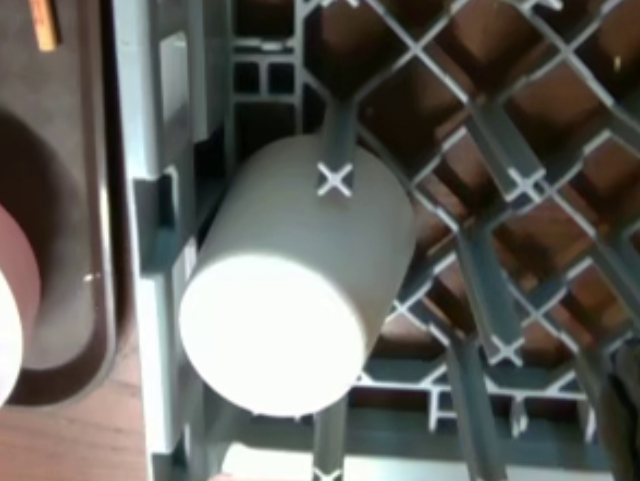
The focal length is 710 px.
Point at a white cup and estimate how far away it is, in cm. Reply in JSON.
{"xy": [286, 279], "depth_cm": 20.7}
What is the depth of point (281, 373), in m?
0.214
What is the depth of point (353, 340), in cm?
20.9
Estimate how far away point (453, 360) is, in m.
0.292
